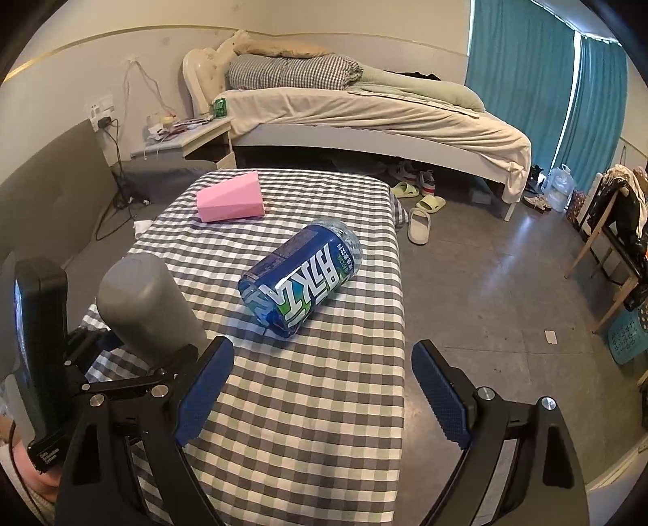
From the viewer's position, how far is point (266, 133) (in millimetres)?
1280

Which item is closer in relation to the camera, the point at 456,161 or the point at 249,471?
the point at 249,471

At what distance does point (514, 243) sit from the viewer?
3.878 ft

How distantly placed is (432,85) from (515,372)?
1.826m

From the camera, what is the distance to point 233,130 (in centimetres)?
124.4

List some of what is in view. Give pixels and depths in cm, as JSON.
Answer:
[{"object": "bed", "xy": [365, 109], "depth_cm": 111.7}, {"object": "pink wedge block", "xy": [231, 198], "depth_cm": 32.2}, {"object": "blue bottle", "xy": [302, 283], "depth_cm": 19.9}]

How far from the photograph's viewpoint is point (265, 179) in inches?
17.76

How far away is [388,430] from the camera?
0.167m

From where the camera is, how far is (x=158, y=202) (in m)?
0.785

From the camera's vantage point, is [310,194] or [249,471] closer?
[249,471]

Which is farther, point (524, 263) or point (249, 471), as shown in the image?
point (524, 263)

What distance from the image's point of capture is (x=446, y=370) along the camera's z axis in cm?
8.2

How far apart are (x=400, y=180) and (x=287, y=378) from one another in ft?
5.281

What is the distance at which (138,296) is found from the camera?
0.399 ft

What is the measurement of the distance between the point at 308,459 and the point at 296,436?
22mm

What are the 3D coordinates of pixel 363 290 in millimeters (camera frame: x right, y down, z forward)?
(43, 20, 269)

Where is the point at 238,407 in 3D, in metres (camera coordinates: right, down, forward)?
(-0.071, 0.113, 0.177)

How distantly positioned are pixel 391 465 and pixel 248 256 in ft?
0.897
